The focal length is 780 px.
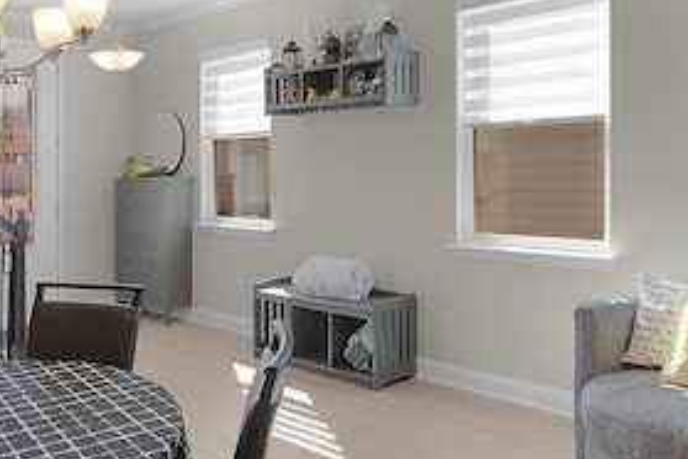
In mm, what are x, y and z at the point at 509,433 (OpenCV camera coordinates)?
(796, 1003, 4154)

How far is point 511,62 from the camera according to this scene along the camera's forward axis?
452 centimetres

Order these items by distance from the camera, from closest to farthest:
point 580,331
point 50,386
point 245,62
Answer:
point 50,386, point 580,331, point 245,62

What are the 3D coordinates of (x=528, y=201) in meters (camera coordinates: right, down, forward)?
(1.02, -0.17, 4.61)

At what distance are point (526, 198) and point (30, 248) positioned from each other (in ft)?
13.7

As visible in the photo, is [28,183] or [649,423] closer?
[649,423]

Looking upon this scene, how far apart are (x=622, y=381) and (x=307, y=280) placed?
2.30 meters

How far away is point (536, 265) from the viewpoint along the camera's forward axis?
4482 mm

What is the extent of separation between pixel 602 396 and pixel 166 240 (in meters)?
4.17

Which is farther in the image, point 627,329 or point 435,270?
point 435,270

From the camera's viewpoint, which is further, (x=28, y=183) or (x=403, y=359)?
(x=28, y=183)

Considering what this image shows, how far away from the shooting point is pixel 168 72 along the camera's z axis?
22.0ft

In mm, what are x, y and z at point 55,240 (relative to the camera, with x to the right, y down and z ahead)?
(-2549, 99, 6622)

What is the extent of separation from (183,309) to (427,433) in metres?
3.22

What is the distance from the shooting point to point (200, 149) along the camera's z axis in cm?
651

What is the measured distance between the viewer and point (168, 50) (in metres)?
6.70

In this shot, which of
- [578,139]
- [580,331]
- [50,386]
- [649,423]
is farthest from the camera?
[578,139]

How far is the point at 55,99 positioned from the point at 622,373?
5094 mm

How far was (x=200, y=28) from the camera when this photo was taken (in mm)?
6362

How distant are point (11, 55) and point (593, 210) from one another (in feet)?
15.2

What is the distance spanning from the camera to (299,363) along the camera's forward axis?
5193mm

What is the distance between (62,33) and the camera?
246 cm

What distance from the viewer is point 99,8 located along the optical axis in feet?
7.67
